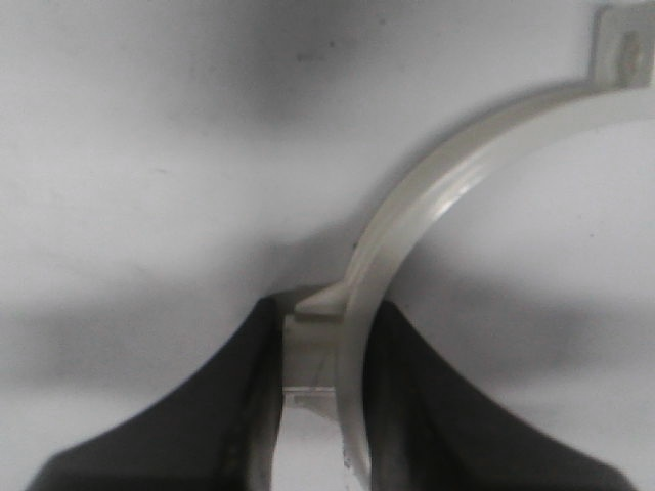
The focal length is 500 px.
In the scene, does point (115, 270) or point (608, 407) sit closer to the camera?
point (115, 270)

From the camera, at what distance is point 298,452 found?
135 mm

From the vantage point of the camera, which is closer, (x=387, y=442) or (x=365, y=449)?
(x=387, y=442)

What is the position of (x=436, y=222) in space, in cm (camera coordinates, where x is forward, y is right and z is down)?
(11.8, 2.5, 0.0)

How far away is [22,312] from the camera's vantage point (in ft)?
0.38

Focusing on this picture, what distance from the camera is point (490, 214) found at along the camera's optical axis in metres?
0.12

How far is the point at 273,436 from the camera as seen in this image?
10.8cm

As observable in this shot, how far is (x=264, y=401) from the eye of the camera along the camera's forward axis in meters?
0.09

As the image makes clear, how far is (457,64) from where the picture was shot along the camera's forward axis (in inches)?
4.28

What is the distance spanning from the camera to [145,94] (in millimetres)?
105

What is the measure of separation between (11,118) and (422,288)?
9.7cm

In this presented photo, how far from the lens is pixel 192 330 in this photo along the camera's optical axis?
121mm

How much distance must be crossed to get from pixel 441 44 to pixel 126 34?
0.212 feet

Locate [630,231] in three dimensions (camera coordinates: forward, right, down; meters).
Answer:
(0.125, 0.075, 0.002)

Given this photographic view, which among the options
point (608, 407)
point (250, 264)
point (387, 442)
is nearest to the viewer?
point (387, 442)

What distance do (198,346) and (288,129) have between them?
5.7cm

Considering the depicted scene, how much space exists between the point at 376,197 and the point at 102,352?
7.5 cm

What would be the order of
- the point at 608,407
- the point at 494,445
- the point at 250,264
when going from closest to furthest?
the point at 494,445 → the point at 250,264 → the point at 608,407

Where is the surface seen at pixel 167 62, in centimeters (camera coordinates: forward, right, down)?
(10.3, -3.3, -3.3)

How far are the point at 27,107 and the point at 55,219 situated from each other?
0.02 metres

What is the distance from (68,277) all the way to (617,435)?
151 millimetres

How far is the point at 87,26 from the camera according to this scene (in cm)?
10.0

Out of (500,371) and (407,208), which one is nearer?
(407,208)
